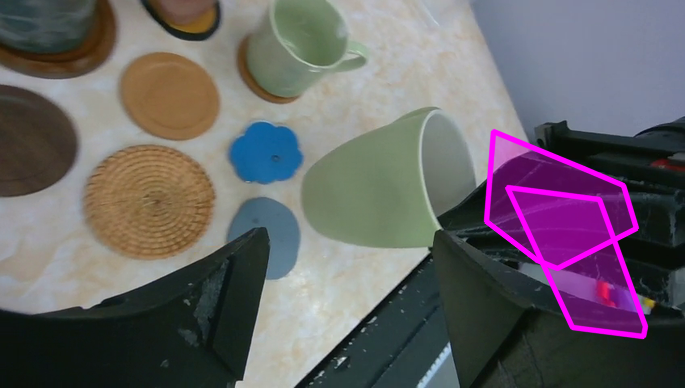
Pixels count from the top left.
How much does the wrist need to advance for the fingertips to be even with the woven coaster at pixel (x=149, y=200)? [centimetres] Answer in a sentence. Counting only the direction the gripper points, the woven coaster at pixel (x=149, y=200) is ahead of the jaw tips by 12.0 centimeters.
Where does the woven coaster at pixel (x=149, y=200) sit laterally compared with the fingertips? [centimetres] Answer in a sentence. Centering the tool tip on the woven coaster at pixel (x=149, y=200) calls for a sideways translation of 18.4 centimeters left.
